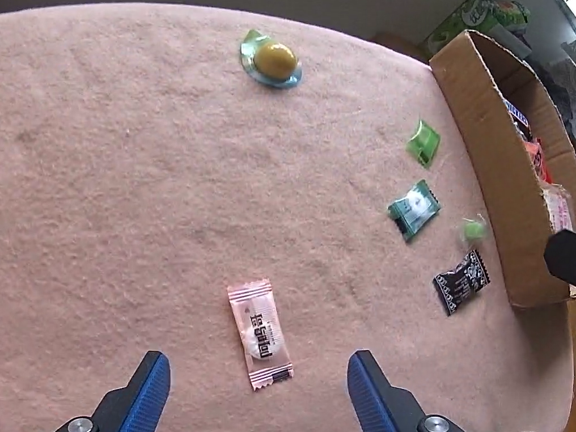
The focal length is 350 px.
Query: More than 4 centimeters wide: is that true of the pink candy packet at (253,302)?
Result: No.
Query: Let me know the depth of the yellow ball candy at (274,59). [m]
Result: 0.194 meters from the camera.
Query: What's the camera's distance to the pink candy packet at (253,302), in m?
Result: Its depth is about 0.165 meters.
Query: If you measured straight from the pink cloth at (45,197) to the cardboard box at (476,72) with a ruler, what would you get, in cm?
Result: The distance is about 33.6 centimeters.
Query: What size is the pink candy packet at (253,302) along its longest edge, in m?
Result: My estimate is 0.050 meters.
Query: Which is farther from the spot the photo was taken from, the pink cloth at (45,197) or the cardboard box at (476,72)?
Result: The cardboard box is farther.
